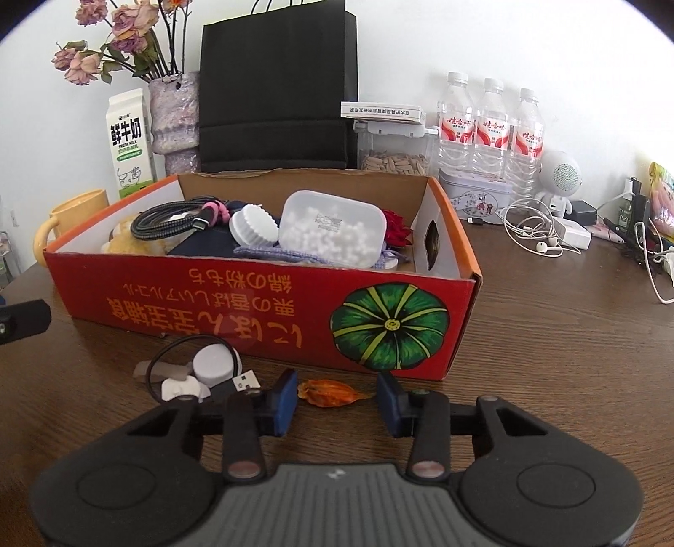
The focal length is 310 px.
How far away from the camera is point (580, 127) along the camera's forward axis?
0.372m

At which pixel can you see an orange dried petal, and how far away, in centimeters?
(331,392), 15.2 centimeters

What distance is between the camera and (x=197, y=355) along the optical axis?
0.174 meters

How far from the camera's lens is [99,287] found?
177 millimetres

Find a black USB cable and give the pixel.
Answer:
(225,389)

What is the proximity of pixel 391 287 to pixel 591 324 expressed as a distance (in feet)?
0.725

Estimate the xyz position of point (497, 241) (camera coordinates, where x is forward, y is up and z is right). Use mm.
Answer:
(351, 78, 199)

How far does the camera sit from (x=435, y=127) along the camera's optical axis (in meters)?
0.373

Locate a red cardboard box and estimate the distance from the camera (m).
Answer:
(261, 303), 0.158 m

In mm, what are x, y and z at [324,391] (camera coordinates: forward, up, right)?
(152, -44, -7)

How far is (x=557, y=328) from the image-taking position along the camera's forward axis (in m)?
0.213

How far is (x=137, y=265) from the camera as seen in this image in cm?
15.7

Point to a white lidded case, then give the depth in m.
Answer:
(333, 229), 0.182 m

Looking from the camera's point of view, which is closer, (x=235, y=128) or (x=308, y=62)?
(x=308, y=62)

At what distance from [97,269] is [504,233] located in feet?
1.464

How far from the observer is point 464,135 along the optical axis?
41.0 cm

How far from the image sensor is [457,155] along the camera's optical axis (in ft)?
1.417

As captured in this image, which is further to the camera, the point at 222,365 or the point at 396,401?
the point at 222,365

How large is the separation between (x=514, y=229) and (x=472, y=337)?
22.7cm

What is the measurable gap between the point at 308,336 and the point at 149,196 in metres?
0.289

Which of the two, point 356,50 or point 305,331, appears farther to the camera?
point 356,50
